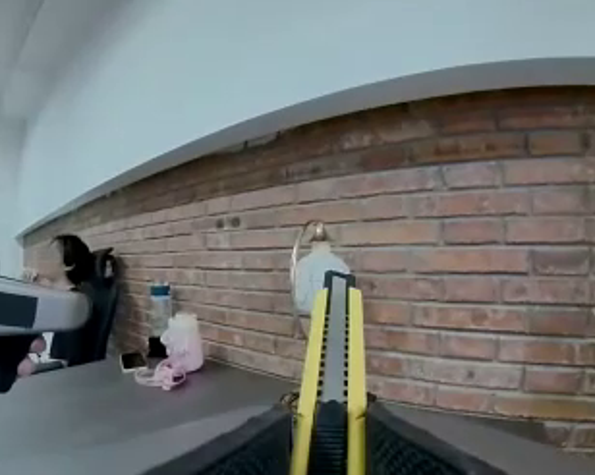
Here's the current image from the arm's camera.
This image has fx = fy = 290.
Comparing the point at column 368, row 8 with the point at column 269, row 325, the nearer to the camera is the point at column 368, row 8.
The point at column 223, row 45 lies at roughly 78.2 cm from the camera.
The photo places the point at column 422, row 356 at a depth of 54.9 cm.
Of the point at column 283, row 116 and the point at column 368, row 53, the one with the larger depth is the point at column 283, row 116.
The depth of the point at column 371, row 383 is 60.3 cm.
